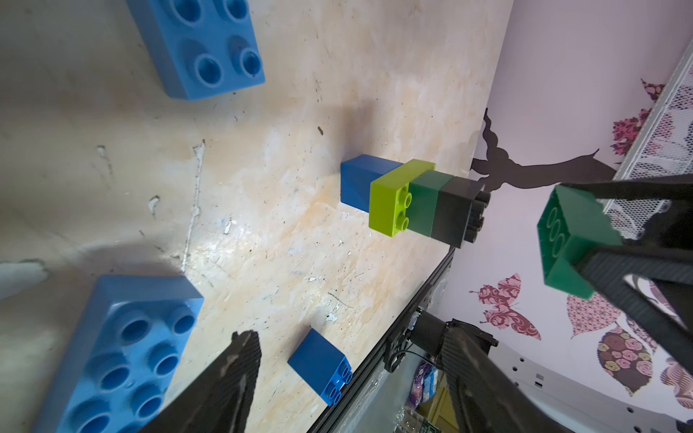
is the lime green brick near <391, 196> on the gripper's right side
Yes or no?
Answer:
Yes
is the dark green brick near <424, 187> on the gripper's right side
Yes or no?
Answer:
Yes
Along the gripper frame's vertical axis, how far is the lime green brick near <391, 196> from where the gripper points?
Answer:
Up by 2.9 cm
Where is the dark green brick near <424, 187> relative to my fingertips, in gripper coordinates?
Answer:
Right by 4.6 cm, up by 3.2 cm, forward by 7.6 cm
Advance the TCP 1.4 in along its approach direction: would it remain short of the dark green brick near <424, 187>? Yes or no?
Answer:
Yes
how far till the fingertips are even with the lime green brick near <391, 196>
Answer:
7.0 cm
